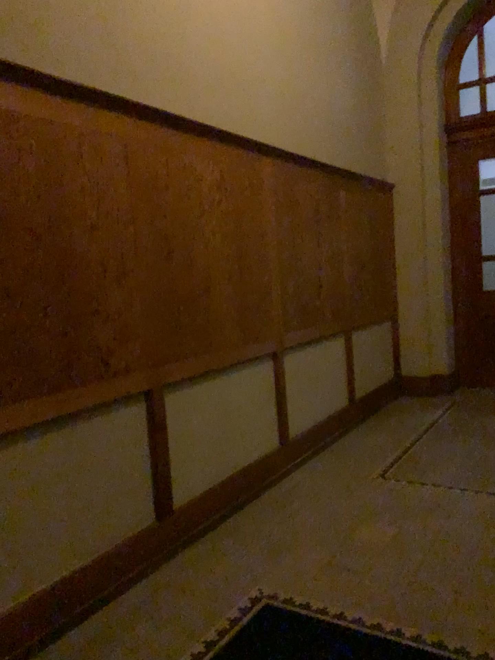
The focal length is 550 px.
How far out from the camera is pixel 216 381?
3244 mm

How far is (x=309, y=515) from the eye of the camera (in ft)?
10.4

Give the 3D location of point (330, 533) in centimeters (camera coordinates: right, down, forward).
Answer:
(44, 112, 294)

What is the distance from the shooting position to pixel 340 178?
15.6ft

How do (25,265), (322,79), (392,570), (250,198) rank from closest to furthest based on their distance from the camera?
(25,265), (392,570), (250,198), (322,79)

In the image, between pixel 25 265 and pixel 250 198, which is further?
pixel 250 198

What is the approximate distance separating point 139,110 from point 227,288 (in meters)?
1.11

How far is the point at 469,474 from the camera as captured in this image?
3.59 meters

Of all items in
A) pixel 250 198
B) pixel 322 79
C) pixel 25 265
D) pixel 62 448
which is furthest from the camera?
pixel 322 79

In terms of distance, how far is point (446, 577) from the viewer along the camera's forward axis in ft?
8.07

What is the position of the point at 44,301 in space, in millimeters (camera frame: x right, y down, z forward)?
(-808, -84, 2207)

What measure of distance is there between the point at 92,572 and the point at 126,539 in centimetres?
23

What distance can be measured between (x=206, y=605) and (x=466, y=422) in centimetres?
315

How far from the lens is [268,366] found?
3.74 meters

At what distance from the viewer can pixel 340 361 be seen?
4.74 metres

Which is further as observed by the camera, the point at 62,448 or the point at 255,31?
the point at 255,31

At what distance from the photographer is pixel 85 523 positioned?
2408 mm

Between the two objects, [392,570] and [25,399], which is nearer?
[25,399]

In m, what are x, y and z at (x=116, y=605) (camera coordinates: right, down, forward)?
(-0.57, 1.23, 2.40)

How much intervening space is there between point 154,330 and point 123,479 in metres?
0.73

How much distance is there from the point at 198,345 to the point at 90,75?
1.44m

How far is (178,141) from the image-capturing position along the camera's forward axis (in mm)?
2953

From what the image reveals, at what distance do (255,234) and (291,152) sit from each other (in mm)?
861
